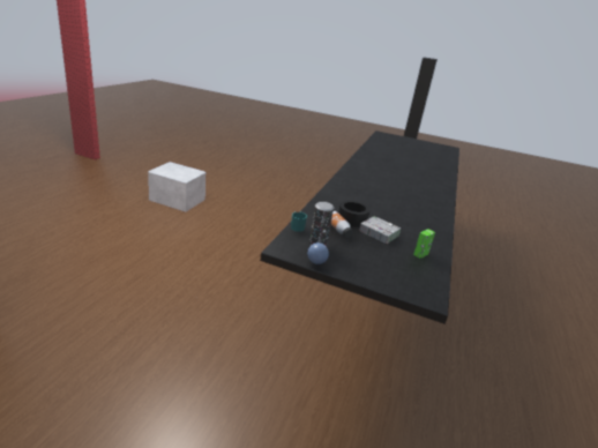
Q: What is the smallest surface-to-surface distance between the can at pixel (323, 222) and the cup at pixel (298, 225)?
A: Approximately 60 mm
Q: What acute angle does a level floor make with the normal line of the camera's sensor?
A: Approximately 28°
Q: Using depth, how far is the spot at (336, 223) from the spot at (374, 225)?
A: Approximately 125 mm
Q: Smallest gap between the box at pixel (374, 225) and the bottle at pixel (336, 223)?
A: Approximately 45 mm
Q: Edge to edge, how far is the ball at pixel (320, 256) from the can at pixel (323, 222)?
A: Approximately 35 mm
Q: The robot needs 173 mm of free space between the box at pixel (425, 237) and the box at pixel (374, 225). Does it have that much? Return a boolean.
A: False
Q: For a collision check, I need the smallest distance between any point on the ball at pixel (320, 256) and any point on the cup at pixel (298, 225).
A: Approximately 137 mm
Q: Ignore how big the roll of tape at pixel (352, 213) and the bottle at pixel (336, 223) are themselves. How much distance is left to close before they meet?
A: Approximately 12 mm
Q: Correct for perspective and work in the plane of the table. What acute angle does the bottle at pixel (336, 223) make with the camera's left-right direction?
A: Approximately 66°
